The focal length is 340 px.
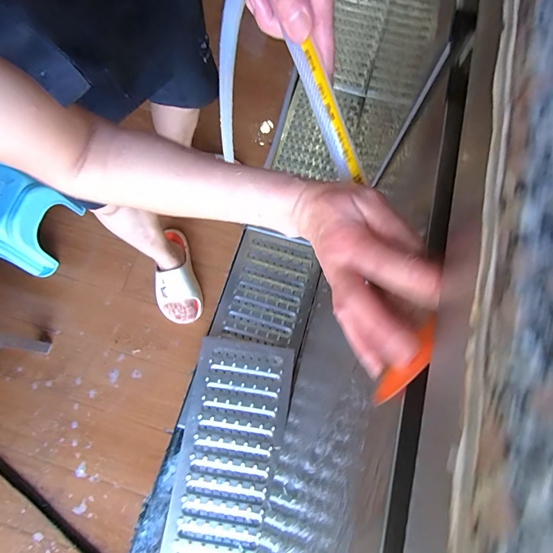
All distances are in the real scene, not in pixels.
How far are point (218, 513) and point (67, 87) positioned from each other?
0.856 metres

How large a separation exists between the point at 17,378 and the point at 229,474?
0.608 metres

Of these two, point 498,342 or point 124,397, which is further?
point 124,397

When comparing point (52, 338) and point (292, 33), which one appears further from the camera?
point (52, 338)

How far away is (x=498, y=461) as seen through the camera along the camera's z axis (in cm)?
10.4

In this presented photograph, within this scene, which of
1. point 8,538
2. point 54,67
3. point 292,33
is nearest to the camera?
point 54,67

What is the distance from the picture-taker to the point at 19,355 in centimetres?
87.7

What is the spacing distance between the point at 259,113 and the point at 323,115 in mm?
989

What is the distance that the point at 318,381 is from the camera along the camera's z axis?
0.862 meters

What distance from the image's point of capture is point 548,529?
9.6cm

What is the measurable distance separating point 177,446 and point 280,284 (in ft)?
1.662

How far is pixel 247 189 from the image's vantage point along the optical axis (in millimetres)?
296

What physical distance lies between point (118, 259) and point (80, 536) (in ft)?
2.254

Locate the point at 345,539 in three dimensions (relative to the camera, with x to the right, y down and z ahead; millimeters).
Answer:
(147, 566, 704)

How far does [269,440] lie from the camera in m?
0.807

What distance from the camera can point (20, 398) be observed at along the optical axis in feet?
2.757

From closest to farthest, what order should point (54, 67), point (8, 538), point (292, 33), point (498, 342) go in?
point (498, 342) → point (54, 67) → point (292, 33) → point (8, 538)

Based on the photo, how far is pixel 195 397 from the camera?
0.834 m

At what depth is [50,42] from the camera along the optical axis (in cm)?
20.0

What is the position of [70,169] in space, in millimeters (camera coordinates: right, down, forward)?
(-173, -89, 282)

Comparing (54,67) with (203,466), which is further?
(203,466)

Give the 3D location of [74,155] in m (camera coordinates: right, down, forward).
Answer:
(-0.168, -0.100, 0.280)

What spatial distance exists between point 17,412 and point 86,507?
30.0 centimetres
